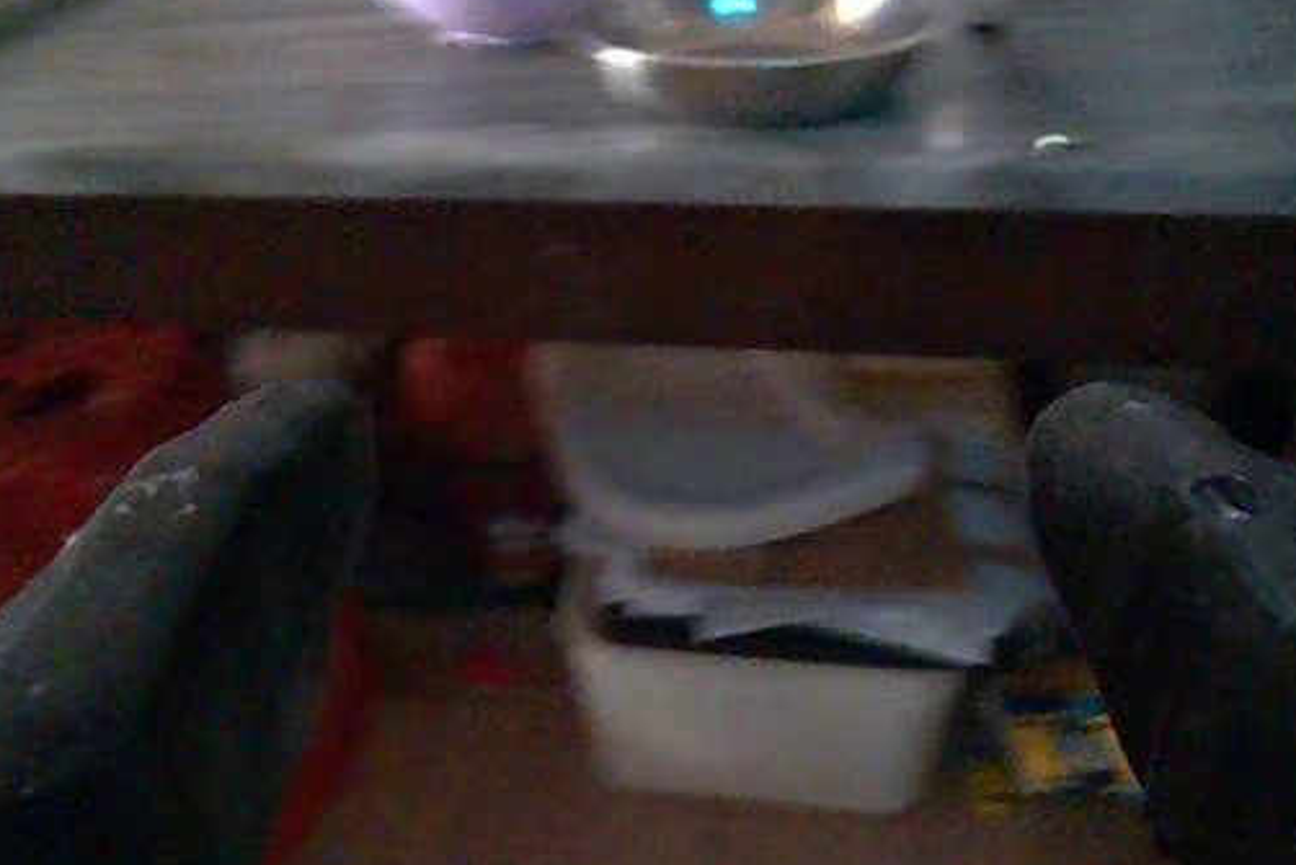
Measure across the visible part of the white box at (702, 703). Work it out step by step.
Physical size ≈ 30.6 cm
Opposite edges: (572, 668), (933, 767)
Size in the image = √((933 − 572)² + (767 − 668)²) = 374 px
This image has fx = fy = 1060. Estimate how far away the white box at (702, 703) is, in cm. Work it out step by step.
Depth = focal length × physical size / size in the image = 1060 × 30.6 / 374 = 86.7 cm
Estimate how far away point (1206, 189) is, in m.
0.327
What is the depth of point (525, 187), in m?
0.348
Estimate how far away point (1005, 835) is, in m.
0.879
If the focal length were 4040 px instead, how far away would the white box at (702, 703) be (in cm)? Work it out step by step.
Depth = focal length × physical size / size in the image = 4040 × 30.6 / 374 = 330.5 cm
